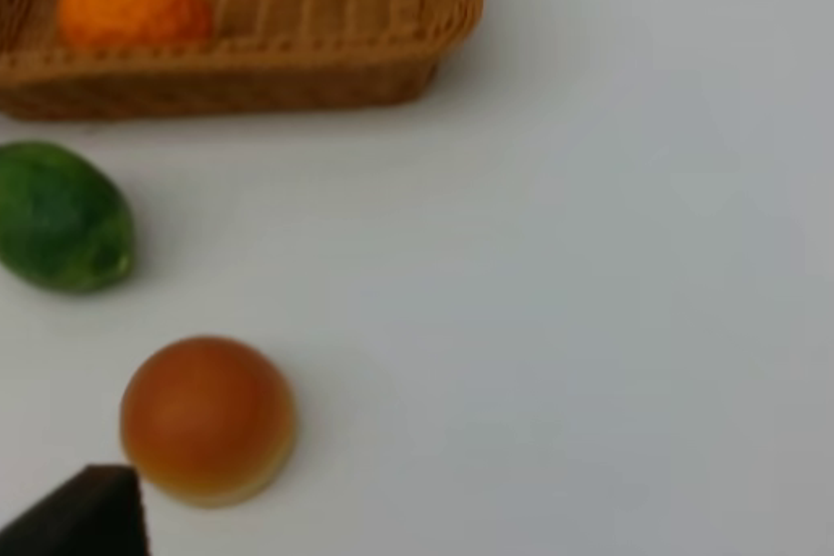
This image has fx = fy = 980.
**In pixel coordinates, is x of the red-orange peach-like fruit @ (207, 417) minus x of the green fruit @ (49, 217) positive or negative?**
positive

**Would the green fruit @ (49, 217) be in the half of this photo touching the neighbouring image if the neighbour went on the left?**
yes

**Of the two upright gridlines in a rule-of-thirds overlay, which one, left or right, is closer to the orange @ (130, 2)?**
left

**A crop window starts centred on the image; to move it farther from the red-orange peach-like fruit @ (207, 417), should it slide left or right?**
right

